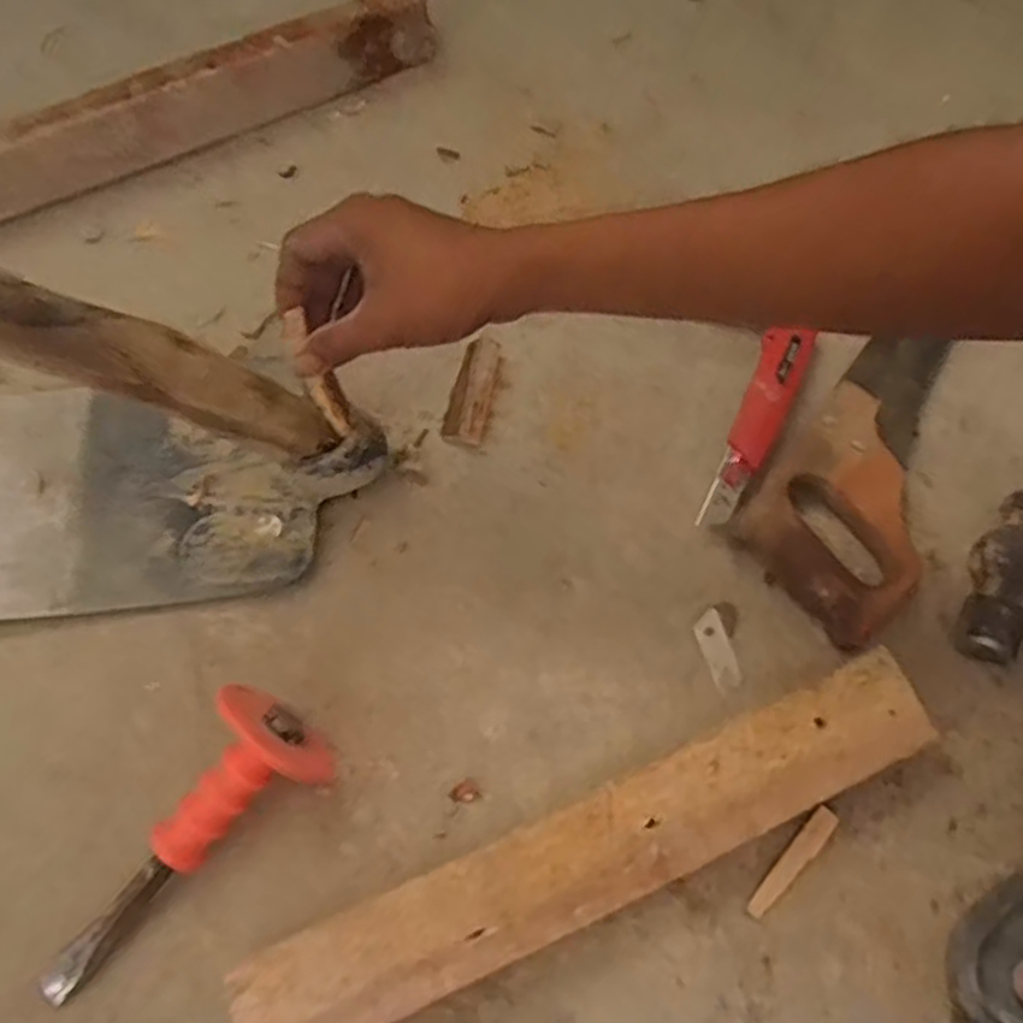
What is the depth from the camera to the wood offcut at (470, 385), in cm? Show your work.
Edge pixels: (489, 336), (456, 445)
Actual size across the view ~ 8.1 cm
Size in the image = sqrt((489 - 456)**2 + (445 - 336)**2) = 114 px
Focal length ~ 830 px
Distance from the camera = focal length * actual size / size in the image = 830 * 8.1 / 114 = 59.0 cm
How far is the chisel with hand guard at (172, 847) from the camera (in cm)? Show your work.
Edge pixels: (39, 988), (330, 746)
Actual size across the view ~ 22.0 cm
Size in the image = sqrt((330 - 39)**2 + (988 - 746)**2) = 378 px
Distance from the camera = focal length * actual size / size in the image = 830 * 22.0 / 378 = 48.3 cm
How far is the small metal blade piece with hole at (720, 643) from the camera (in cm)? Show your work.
Edge pixels: (716, 604), (722, 692)
Actual size across the view ~ 5.5 cm
Size in the image = sqrt((722 - 716)**2 + (692 - 604)**2) = 88 px
Distance from the camera = focal length * actual size / size in the image = 830 * 5.5 / 88 = 51.9 cm
